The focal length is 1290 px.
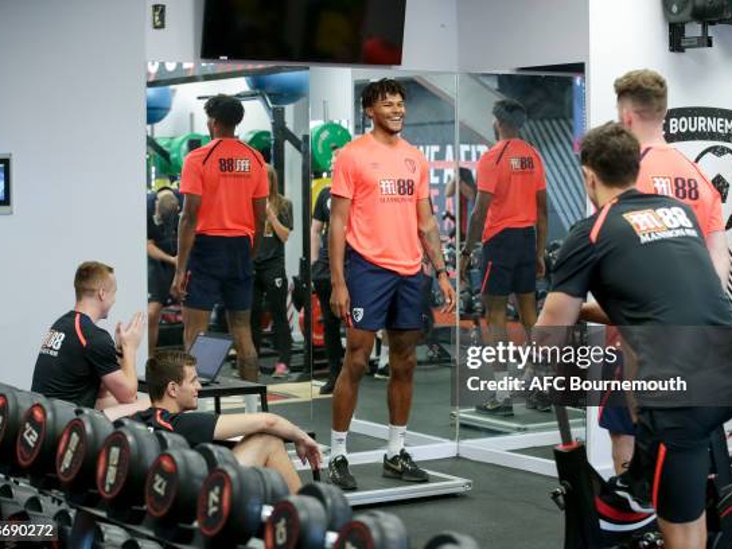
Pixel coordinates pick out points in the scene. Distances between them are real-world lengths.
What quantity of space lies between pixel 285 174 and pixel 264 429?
7.73ft

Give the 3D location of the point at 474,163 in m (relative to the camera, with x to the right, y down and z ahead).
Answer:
(0.57, -0.59, 6.79)

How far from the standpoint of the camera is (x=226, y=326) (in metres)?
6.67

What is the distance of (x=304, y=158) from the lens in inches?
262

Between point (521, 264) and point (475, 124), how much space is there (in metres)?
0.79

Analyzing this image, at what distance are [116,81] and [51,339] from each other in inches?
66.9

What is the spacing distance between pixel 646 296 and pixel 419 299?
276 centimetres

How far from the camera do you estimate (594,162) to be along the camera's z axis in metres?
3.68

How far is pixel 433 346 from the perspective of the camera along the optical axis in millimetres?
6931

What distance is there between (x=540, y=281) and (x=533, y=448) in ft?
2.99

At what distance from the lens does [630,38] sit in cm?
641

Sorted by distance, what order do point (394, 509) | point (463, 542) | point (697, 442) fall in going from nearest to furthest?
point (463, 542) < point (697, 442) < point (394, 509)

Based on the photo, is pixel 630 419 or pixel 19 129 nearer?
pixel 630 419

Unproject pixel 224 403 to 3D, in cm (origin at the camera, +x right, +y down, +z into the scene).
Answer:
(-75, 68, 681)

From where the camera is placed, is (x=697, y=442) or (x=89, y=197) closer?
(x=697, y=442)

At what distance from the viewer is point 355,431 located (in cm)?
697

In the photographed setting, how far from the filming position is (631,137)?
3666 mm

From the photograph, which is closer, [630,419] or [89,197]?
[630,419]

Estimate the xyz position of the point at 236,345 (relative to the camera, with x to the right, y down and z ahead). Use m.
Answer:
(-0.68, 0.37, 6.71)

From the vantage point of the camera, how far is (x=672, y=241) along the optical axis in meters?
3.52

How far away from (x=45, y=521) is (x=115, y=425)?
44cm

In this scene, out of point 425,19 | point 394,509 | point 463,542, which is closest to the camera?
point 463,542

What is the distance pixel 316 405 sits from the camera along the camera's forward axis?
267 inches
